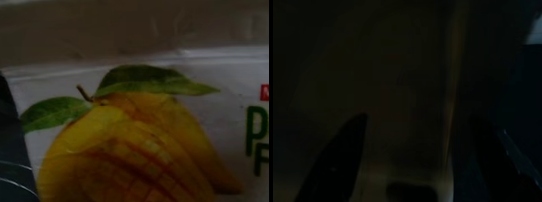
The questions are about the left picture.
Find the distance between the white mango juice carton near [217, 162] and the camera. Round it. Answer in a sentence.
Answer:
Along the camera's viewing axis, the white mango juice carton near [217, 162] is 0.06 m out.
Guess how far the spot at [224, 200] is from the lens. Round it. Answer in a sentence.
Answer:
The z-distance from the camera to the spot at [224, 200] is 0.06 m.
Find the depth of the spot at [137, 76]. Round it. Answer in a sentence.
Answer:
Seen from the camera, the spot at [137, 76] lies at a depth of 0.06 m.
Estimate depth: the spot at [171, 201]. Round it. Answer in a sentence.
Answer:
The distance from the camera to the spot at [171, 201] is 0.06 m.
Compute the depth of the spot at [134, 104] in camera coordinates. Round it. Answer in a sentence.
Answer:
From the lens, the spot at [134, 104] is about 0.06 m away.
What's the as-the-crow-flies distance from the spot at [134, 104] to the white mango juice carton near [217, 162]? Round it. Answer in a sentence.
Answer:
The spot at [134, 104] and the white mango juice carton near [217, 162] are 0.02 m apart.
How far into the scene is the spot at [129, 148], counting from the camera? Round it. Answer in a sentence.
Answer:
The distance from the camera to the spot at [129, 148] is 0.06 m.
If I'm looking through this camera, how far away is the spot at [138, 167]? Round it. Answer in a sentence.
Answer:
The camera sees the spot at [138, 167] at a depth of 0.06 m.
